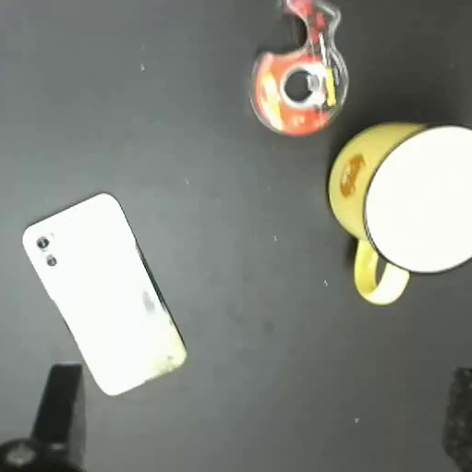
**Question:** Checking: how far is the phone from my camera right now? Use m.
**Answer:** 0.515 m

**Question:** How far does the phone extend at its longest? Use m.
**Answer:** 0.151 m

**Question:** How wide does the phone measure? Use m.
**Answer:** 0.074 m

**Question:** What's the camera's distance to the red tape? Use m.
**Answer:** 0.462 m

